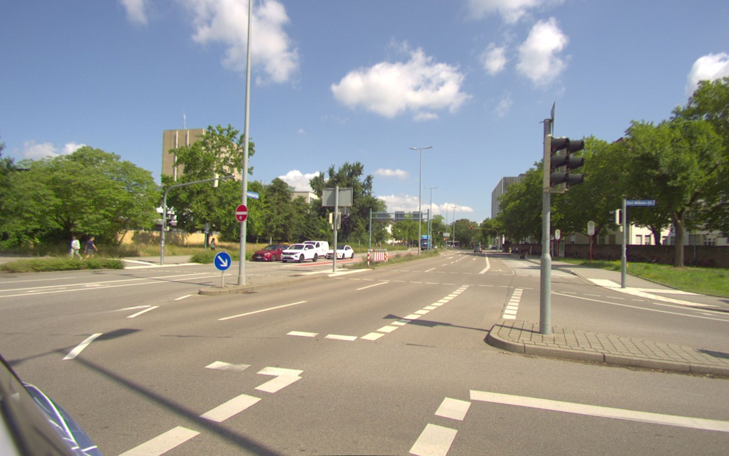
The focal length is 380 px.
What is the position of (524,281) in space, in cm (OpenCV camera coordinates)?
(705, 226, 1607)

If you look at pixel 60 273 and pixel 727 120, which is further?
pixel 727 120

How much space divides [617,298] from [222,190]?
38.1 m

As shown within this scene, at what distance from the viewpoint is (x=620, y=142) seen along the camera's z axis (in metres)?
46.4

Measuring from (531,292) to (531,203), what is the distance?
180ft

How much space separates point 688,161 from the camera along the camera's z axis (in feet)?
80.1

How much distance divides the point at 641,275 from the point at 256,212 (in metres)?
41.6

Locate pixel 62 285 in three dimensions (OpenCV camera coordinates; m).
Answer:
(-10.44, 2.01, 13.33)

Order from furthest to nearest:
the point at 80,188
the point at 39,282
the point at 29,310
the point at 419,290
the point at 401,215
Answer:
the point at 401,215
the point at 80,188
the point at 39,282
the point at 419,290
the point at 29,310

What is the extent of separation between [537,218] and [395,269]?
50.3m

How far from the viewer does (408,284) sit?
1416cm

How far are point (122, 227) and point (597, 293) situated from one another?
39.5 meters

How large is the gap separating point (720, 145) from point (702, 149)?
973 mm

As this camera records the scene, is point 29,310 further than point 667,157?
No

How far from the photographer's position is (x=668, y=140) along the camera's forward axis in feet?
82.8

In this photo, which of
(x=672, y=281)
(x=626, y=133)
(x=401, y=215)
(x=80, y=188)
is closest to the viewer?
(x=672, y=281)

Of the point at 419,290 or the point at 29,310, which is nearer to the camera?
the point at 29,310

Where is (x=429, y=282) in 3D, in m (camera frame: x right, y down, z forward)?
(2.82, 2.18, 15.09)

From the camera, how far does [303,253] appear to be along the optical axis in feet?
102

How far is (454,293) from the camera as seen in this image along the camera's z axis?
39.0 ft

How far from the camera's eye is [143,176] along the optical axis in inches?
1113

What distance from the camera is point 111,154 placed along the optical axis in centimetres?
2933

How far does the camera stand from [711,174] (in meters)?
25.3
